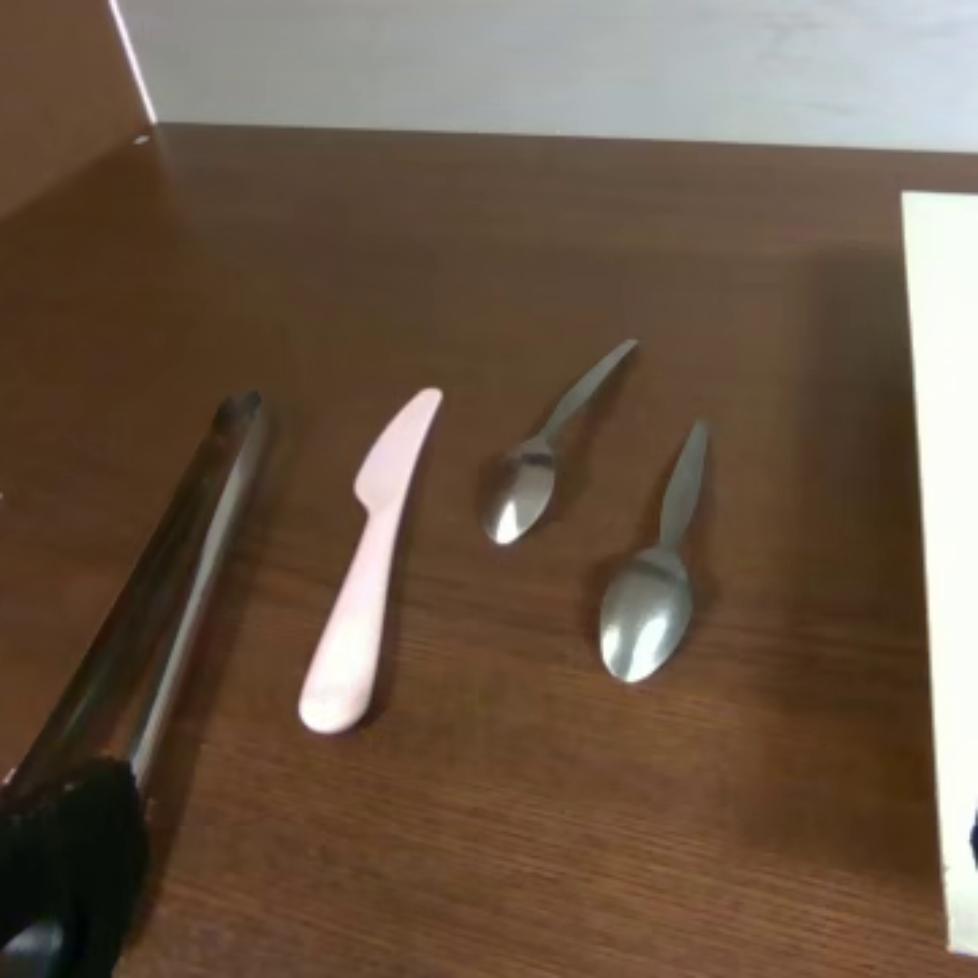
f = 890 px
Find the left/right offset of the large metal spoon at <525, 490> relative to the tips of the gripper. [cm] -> 1.5 left
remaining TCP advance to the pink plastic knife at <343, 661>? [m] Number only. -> 0.155
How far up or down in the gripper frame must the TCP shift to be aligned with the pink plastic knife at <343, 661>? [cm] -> 9.8 down
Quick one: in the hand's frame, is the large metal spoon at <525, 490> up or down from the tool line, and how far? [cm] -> 7.0 down
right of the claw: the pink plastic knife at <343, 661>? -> No
